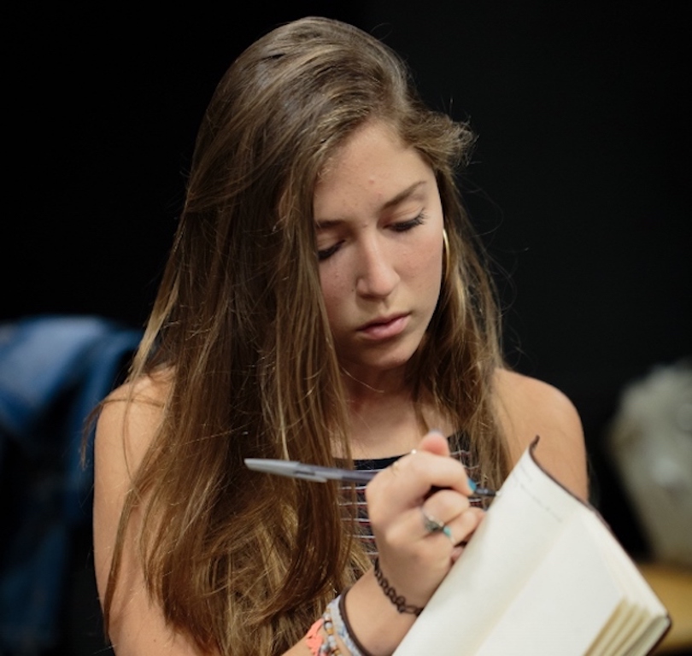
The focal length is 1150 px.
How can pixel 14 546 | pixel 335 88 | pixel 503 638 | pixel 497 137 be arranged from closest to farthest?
pixel 503 638 → pixel 335 88 → pixel 14 546 → pixel 497 137

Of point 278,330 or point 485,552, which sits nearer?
point 485,552

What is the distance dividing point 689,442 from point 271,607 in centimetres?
173

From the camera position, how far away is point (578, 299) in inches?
108

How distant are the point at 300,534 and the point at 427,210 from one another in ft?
1.26

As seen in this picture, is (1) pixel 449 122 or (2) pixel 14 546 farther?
(2) pixel 14 546

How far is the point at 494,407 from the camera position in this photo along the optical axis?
1.46 meters

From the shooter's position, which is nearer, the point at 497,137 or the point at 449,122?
the point at 449,122

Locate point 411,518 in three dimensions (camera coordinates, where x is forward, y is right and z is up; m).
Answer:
(0.99, 0.06, -0.16)

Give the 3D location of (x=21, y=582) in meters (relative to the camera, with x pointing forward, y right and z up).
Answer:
(2.07, -0.59, -0.46)

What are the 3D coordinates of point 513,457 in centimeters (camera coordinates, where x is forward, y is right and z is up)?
(145, 21, -16)

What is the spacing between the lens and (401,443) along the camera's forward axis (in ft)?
4.58

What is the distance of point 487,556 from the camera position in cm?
97

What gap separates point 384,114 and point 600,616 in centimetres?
61

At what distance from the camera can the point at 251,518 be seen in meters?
1.27

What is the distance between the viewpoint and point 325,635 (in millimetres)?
1073

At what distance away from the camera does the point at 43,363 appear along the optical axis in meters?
2.04

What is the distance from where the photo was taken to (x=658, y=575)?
2.69 metres

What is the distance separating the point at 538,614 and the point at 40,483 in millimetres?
1335

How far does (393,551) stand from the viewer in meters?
1.00

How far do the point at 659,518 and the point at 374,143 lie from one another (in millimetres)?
1781

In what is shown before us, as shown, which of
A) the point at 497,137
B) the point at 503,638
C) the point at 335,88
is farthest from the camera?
the point at 497,137

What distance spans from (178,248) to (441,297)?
33cm
